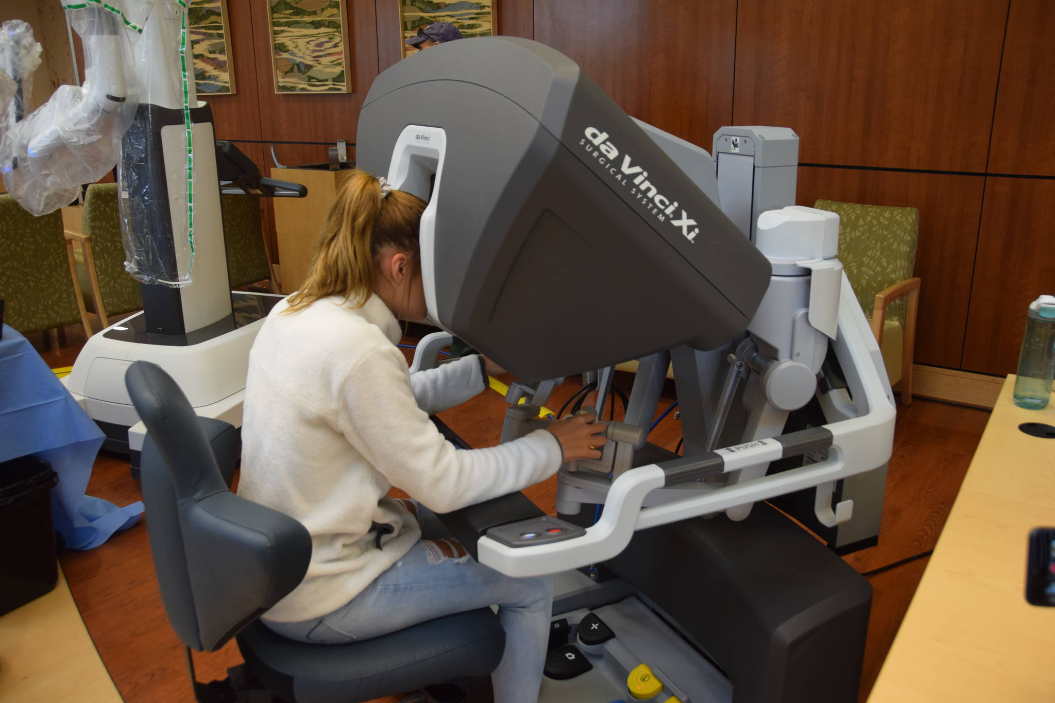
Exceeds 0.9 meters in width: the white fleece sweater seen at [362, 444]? No
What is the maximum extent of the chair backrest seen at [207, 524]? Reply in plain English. Tip to tip, the chair backrest seen at [207, 524] measures about 0.51 meters.
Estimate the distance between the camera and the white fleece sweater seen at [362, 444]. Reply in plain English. The depth of the white fleece sweater seen at [362, 444] is 2.26 meters.
